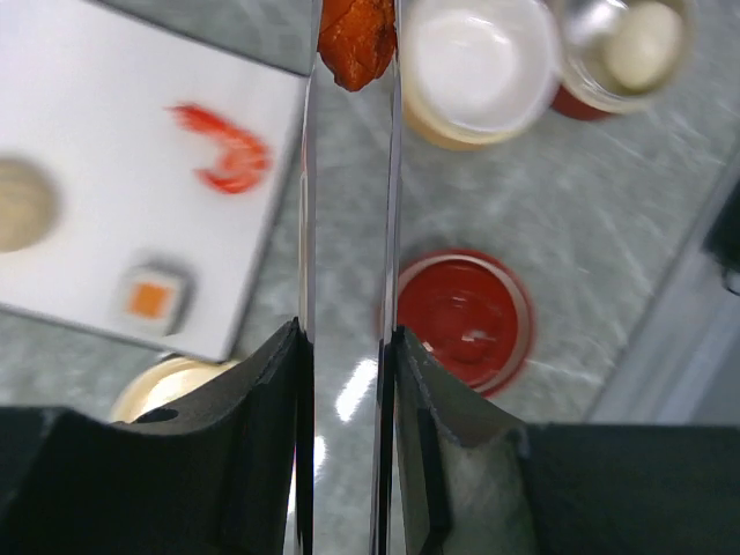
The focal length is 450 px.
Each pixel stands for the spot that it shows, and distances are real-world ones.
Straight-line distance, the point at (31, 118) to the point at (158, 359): 18.4 cm.
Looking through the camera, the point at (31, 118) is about 29.9 cm away.
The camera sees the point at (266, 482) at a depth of 9.4 cm.
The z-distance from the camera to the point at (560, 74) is 33.4 cm.
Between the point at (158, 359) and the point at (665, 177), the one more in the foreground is the point at (158, 359).
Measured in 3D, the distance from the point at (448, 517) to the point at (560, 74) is 35.5 cm.
